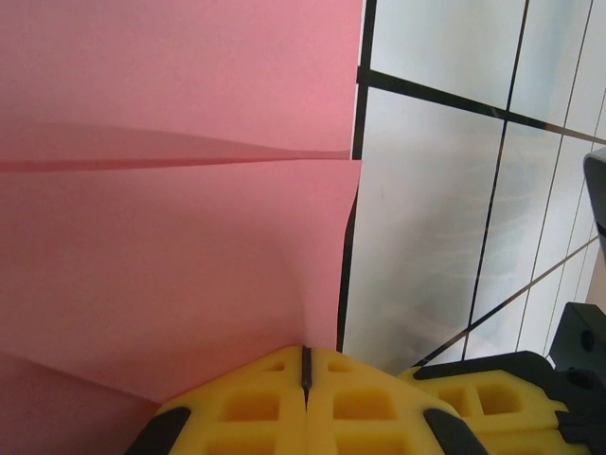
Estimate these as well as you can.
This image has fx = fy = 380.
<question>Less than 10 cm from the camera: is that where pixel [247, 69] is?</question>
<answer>Yes</answer>
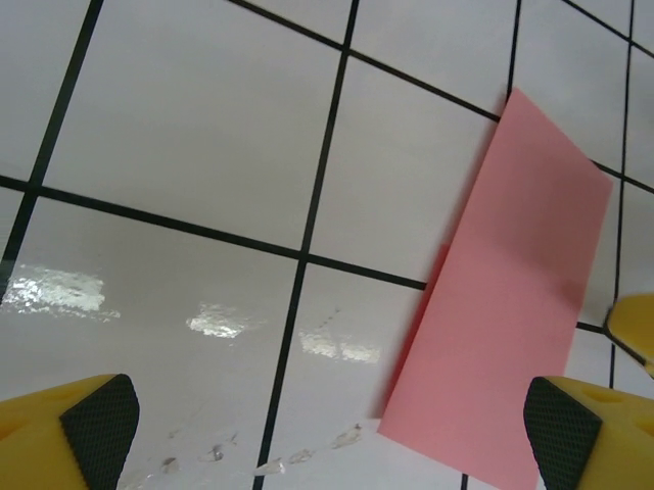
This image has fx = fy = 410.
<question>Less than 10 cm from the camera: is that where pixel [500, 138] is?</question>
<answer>No</answer>
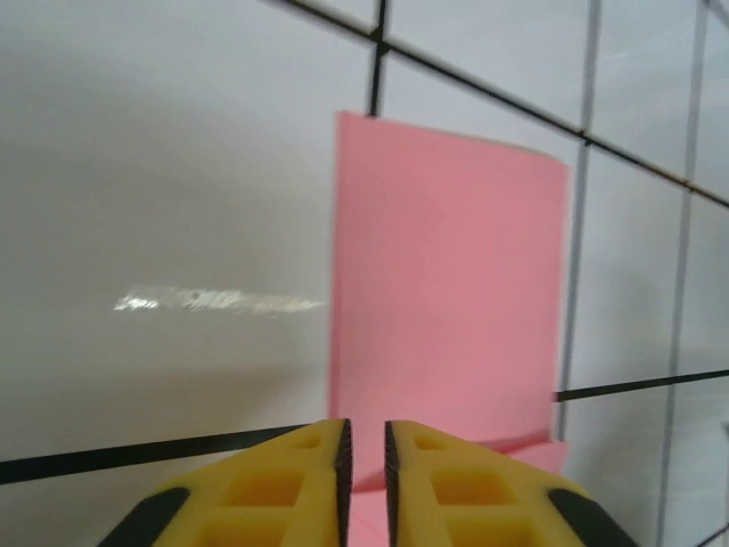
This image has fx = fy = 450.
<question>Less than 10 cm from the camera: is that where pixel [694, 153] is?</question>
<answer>No</answer>
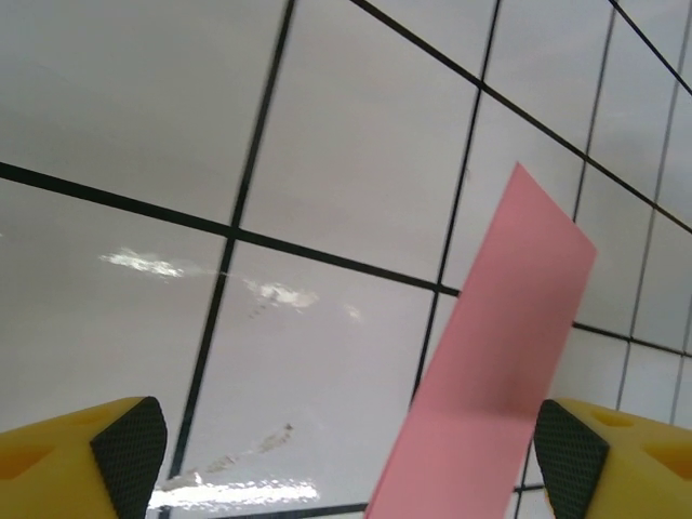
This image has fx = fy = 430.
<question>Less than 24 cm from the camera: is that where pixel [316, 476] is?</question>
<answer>Yes</answer>
